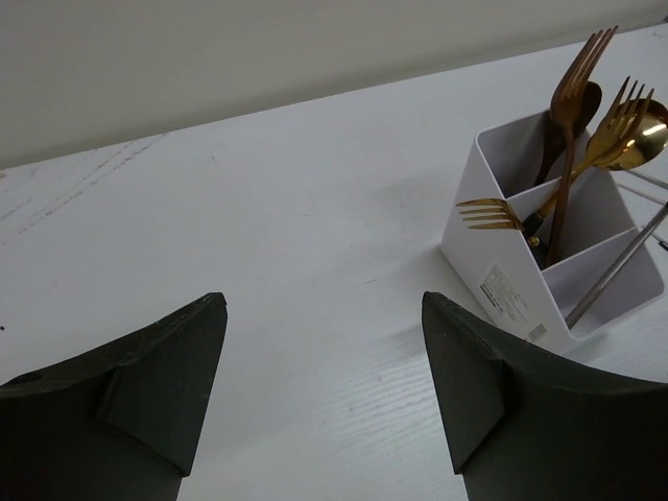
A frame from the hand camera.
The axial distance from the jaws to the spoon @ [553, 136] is 18.5 centimeters.
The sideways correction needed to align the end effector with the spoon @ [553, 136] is 17.3 centimeters right.
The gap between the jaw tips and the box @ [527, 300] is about 20.6 centimeters.
